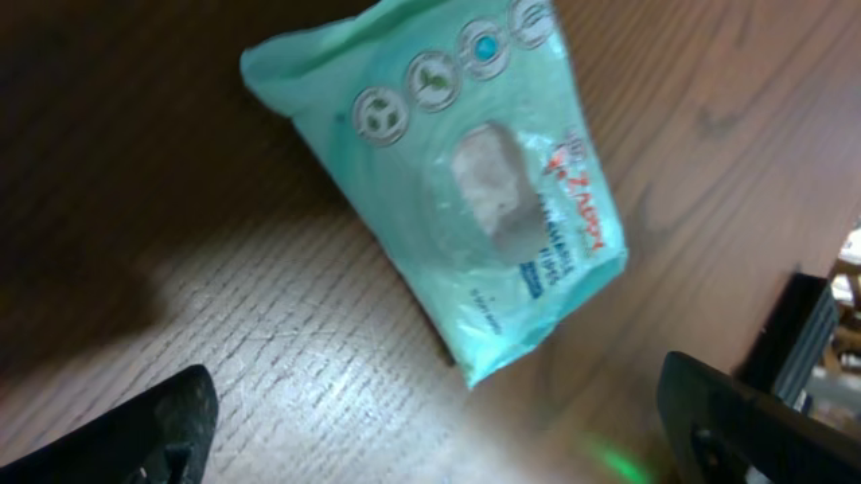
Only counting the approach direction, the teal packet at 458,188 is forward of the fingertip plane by 4.6 centimetres.
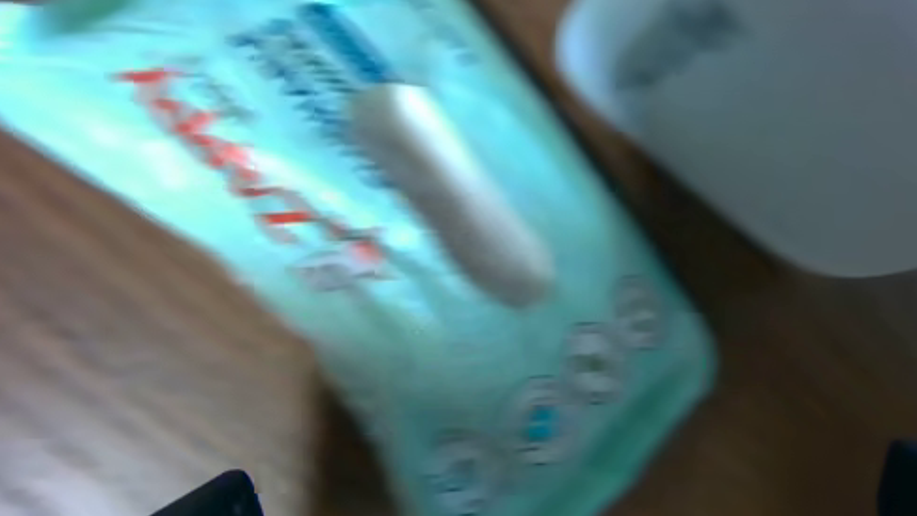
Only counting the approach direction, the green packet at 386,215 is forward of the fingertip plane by 4.8 centimetres.
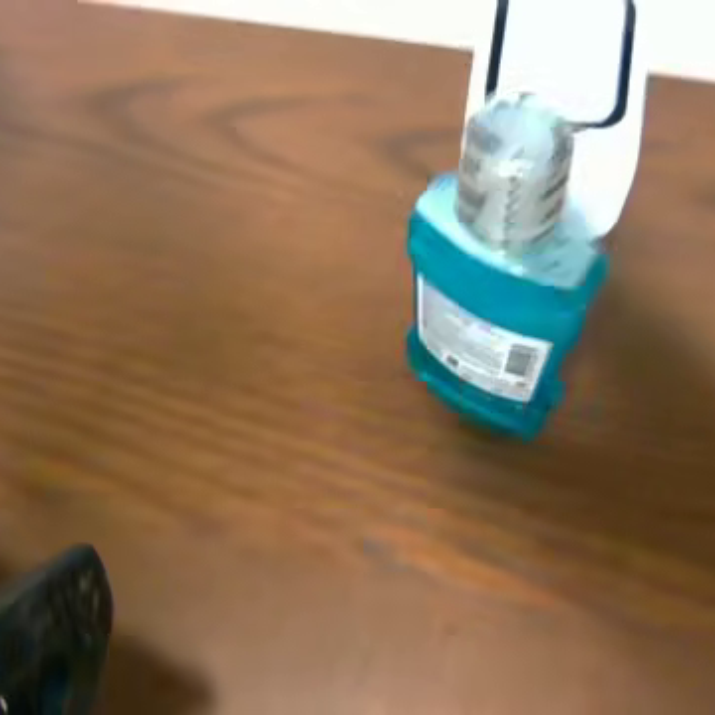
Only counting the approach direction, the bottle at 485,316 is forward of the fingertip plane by 13.4 centimetres.
